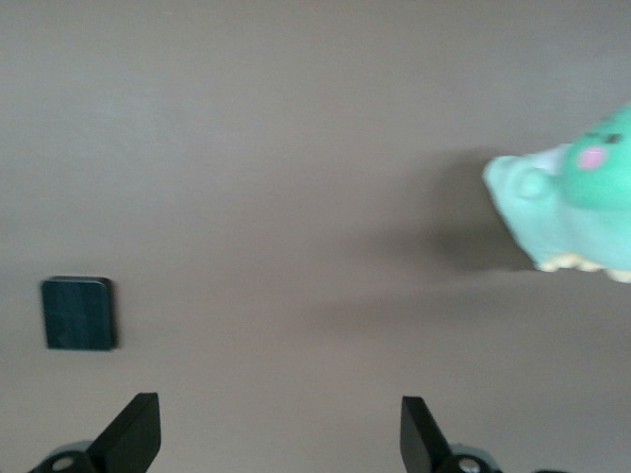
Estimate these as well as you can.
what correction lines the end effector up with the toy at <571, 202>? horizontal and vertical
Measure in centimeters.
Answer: 21.2 centimetres right, 8.3 centimetres up
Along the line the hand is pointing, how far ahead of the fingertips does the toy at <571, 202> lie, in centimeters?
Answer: 15.7 centimetres
